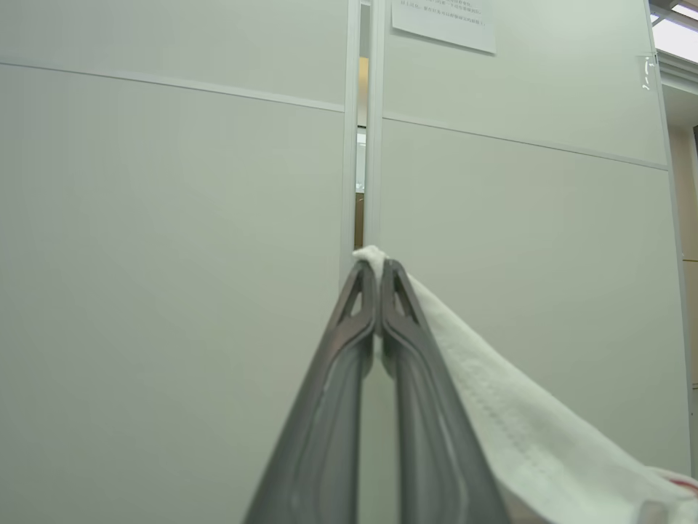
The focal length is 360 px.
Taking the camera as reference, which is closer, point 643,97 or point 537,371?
point 537,371

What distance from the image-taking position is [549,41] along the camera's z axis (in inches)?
36.75

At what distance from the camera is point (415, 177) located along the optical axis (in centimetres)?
80.7

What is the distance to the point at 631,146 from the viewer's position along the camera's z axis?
3.215ft

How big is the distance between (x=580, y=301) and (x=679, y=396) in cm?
45.9

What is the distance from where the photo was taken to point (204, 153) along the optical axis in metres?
0.70

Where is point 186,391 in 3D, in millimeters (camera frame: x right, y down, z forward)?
(-301, 241, 672)

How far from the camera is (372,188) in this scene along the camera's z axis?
0.78 m

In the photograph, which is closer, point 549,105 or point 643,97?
point 549,105

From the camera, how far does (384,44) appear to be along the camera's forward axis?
80.4 centimetres

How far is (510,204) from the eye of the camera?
866 mm

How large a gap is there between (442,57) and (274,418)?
35.50 inches

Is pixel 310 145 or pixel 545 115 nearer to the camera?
pixel 310 145

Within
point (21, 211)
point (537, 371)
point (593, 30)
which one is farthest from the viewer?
point (593, 30)

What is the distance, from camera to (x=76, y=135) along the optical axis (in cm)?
64.8

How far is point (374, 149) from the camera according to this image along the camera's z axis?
30.82 inches

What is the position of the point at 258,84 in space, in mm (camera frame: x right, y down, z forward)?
(-188, -370, 728)

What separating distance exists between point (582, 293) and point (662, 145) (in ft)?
1.86

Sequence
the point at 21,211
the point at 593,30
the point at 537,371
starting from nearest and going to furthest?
1. the point at 21,211
2. the point at 537,371
3. the point at 593,30

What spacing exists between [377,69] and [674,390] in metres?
1.21

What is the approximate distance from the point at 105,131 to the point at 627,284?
1.30m

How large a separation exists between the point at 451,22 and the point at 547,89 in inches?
12.61

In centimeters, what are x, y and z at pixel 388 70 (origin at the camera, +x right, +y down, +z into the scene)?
(9.2, -44.5, 80.2)
